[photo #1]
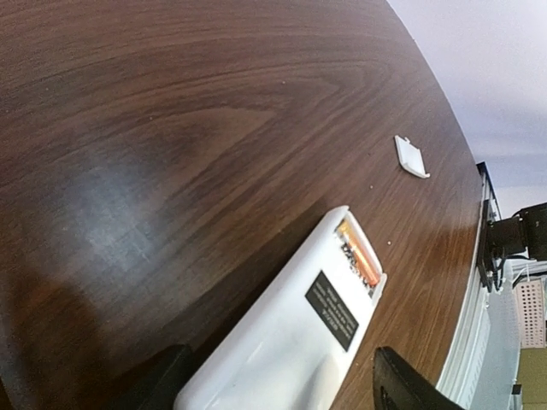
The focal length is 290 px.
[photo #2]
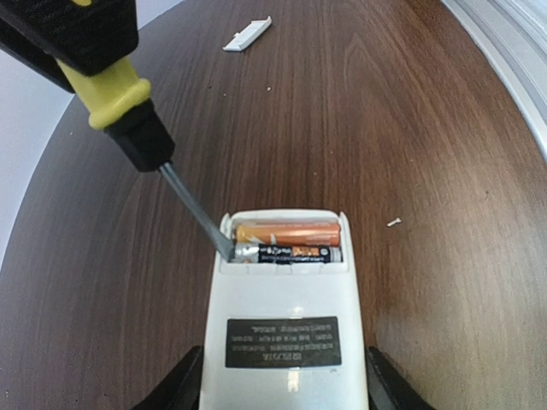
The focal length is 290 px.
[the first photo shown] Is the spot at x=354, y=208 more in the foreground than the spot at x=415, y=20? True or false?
True.
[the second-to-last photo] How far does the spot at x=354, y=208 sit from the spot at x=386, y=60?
Approximately 23.1 cm.
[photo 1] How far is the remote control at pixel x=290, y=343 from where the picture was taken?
Roughly 9.8 cm.
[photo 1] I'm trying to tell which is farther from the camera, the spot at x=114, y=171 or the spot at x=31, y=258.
The spot at x=114, y=171 is further away.
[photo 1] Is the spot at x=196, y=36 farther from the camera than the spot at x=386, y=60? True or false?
False.
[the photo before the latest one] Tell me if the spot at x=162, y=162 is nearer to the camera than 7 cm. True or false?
False.
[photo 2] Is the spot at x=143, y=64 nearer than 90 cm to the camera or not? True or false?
True.
